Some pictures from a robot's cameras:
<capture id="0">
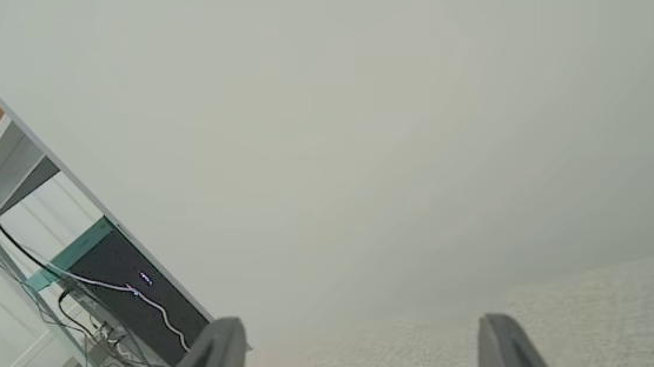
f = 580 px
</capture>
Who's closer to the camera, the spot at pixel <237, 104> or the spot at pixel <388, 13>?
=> the spot at pixel <388, 13>
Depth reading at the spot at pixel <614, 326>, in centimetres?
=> 26.4 centimeters
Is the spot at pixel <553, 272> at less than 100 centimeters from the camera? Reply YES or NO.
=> YES
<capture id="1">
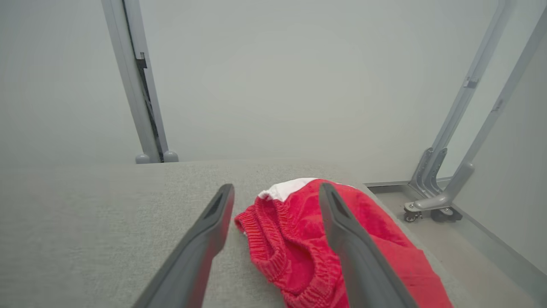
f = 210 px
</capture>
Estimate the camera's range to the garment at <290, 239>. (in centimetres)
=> 17.7 centimeters
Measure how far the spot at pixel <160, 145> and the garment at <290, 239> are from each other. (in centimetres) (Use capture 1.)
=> 57.7 centimeters
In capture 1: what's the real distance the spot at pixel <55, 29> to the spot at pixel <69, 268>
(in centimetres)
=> 54.6 centimeters
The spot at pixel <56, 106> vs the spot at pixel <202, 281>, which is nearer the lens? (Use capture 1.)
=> the spot at pixel <202, 281>
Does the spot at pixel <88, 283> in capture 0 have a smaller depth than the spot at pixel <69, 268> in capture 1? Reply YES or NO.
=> NO
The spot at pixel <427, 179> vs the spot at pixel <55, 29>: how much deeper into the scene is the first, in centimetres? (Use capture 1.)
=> 45.0 centimeters
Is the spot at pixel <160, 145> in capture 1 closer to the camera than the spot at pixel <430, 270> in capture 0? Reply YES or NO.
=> YES
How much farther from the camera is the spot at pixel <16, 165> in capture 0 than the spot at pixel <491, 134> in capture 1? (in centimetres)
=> 68.2 centimeters
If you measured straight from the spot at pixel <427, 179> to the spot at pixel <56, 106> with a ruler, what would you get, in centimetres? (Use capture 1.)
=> 124.6 centimeters
